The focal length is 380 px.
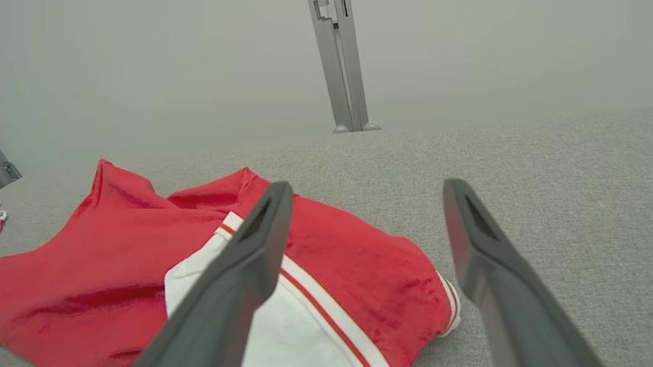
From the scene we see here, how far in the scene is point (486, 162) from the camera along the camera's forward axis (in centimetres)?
38.2

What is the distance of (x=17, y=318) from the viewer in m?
0.305

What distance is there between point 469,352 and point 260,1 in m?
0.698

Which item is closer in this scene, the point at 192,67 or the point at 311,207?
the point at 311,207

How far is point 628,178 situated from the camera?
321 millimetres

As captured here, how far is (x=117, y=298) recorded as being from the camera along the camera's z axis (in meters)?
0.302

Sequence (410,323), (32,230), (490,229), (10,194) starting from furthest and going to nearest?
(10,194), (32,230), (410,323), (490,229)

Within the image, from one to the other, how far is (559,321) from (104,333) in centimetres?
30.9

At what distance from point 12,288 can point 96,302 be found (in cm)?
11.7

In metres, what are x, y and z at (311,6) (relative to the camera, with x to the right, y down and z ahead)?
(-0.028, -0.337, 0.701)

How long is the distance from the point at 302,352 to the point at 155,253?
0.145 m

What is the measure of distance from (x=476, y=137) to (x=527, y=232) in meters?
0.171

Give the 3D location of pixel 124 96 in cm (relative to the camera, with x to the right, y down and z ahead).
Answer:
(-47.3, -20.6, 90.6)

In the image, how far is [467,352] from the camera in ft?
0.755

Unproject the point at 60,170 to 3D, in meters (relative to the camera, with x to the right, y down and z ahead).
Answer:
(-0.413, -0.021, 0.610)

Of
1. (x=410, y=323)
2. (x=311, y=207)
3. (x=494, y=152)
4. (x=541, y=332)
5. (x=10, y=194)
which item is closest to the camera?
(x=541, y=332)

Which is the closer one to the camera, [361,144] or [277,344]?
[277,344]

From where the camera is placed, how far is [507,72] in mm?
690

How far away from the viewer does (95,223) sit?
0.393 meters

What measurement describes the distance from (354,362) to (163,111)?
833 millimetres

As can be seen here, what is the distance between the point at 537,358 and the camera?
0.062 meters

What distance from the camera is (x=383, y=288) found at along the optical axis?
0.776 feet
